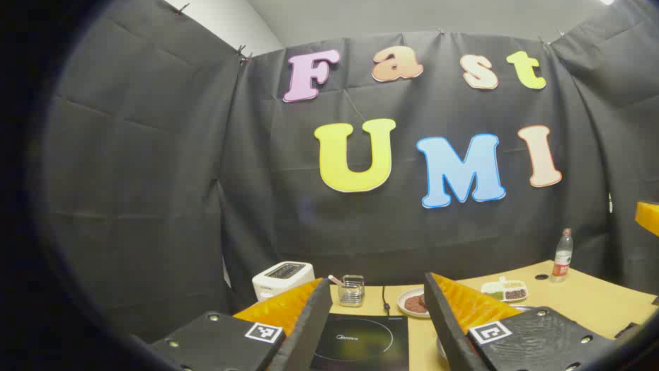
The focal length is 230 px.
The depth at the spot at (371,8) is 1.67 m.
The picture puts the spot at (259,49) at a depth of 1.92 m.
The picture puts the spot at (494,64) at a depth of 0.79 m.
